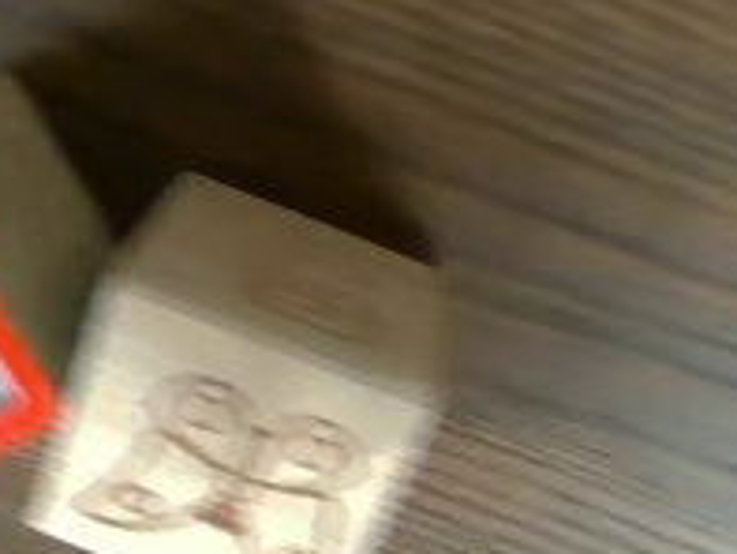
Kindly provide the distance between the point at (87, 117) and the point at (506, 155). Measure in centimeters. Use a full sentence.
The distance from the point at (87, 117) to the point at (506, 155) is 4.6 cm.
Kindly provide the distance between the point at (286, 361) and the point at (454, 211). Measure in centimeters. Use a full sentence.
The distance from the point at (286, 361) to the point at (454, 211) is 3.2 cm.
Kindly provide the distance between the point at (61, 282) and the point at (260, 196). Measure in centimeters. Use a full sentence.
The distance from the point at (61, 282) to the point at (260, 196) is 2.5 cm.
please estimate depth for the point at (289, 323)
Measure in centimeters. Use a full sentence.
Relative to the camera, the point at (289, 323) sits at a depth of 11.5 cm.
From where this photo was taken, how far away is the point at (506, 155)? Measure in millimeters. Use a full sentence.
Along the camera's viewing axis, the point at (506, 155) is 131 mm out.
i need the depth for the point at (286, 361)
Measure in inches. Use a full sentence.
The point at (286, 361) appears at a camera distance of 4.4 in.
